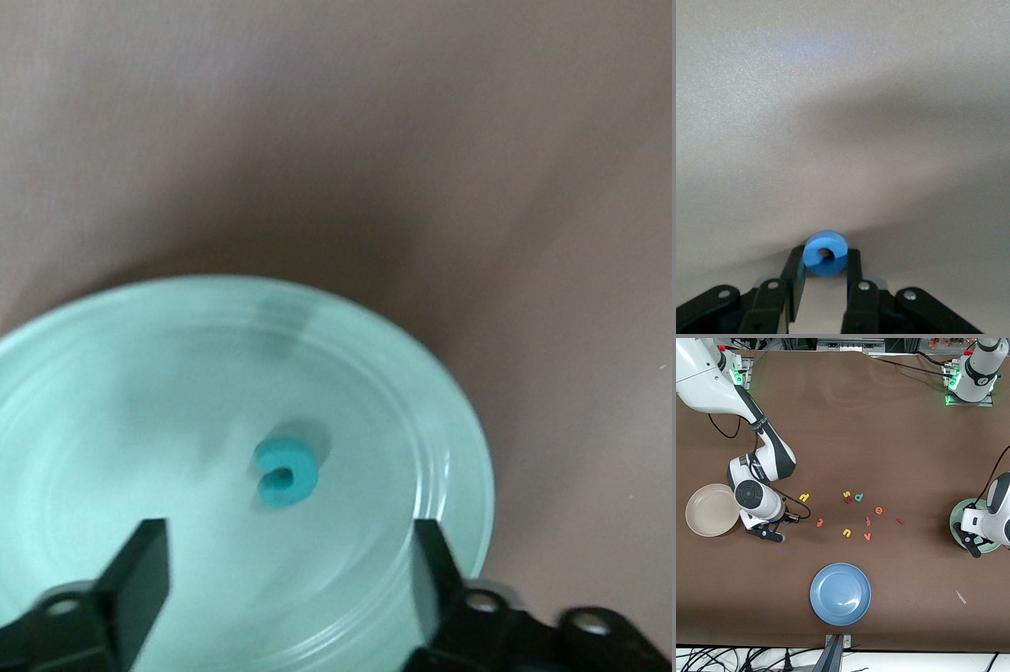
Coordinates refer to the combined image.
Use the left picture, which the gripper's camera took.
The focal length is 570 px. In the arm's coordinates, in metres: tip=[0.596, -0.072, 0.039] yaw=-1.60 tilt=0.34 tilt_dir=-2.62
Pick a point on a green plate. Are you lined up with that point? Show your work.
Green plate: at (31, 410)
Spot straight below the gripper: (277, 472)
Error right in the image ≈ -0.075 m
Error up in the image ≈ 0.032 m
Image right, in the arm's axes = (cos(yaw), sin(yaw)) = (cos(-1.60), sin(-1.60)) = (-0.029, -1.000)
Image up, in the arm's axes = (-sin(yaw), cos(yaw)) = (1.000, -0.029)
Move = error right * image right + error up * image up = -0.075 * (-0.029, -1.000) + 0.032 * (1.000, -0.029) = (0.034, 0.074) m
New position = tip + move = (0.596, -0.072) + (0.034, 0.074) = (0.630, 0.002) m
Distance to move = sqrt(0.034^2 + 0.074^2) = 0.081 m
Lined up (within 0.02 m)? 0.081 >= 0.02, so no
